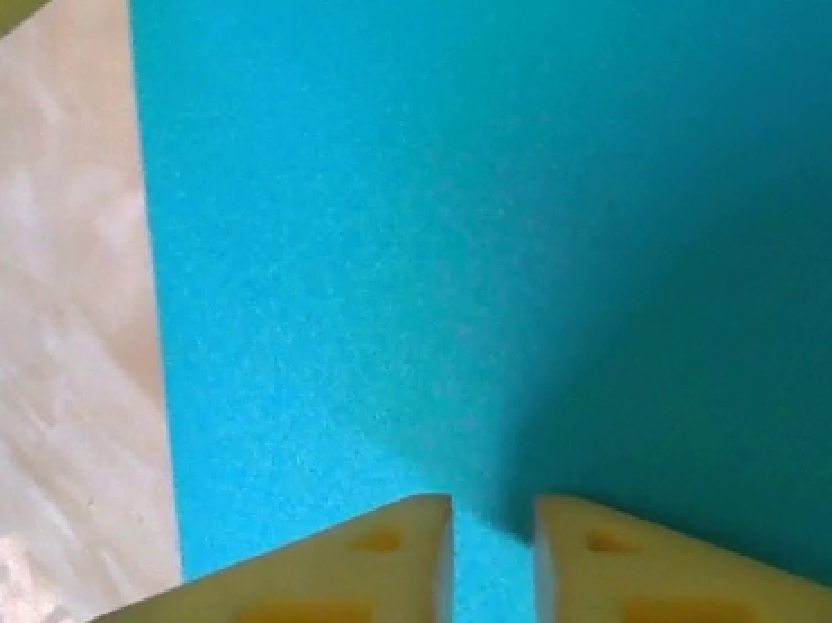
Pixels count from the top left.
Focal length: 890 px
To get the tool pointing straight at the teal paper sheet located at column 592, row 3, which way do I go and by how much?
(A) 1 centimeter right and 6 centimeters down
(B) 1 centimeter right and 6 centimeters up
B
